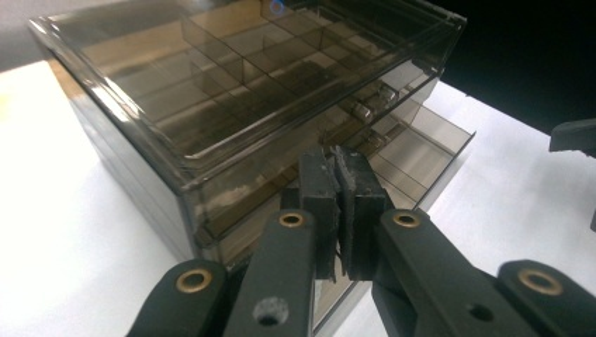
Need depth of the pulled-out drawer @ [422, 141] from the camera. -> 11.2 in.
